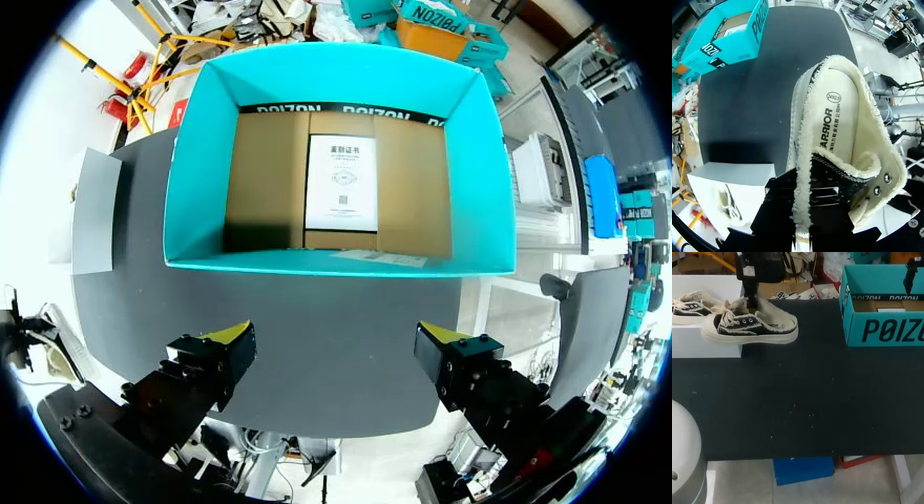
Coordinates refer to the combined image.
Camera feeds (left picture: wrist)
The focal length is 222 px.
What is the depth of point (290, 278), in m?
0.351
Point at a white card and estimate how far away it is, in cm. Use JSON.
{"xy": [340, 183], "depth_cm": 34.6}
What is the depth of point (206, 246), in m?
0.282
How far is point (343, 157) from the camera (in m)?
0.345
